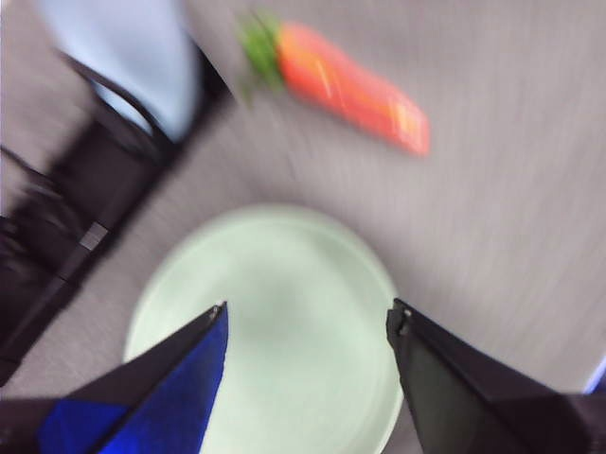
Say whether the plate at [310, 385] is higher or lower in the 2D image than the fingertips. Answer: Lower.
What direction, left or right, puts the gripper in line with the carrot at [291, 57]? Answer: Left.
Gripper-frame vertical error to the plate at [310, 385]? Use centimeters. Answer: 12.9 cm down.
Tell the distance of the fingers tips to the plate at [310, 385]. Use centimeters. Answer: 17.6 cm.
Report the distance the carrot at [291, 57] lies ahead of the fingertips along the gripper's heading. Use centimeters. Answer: 25.5 cm.
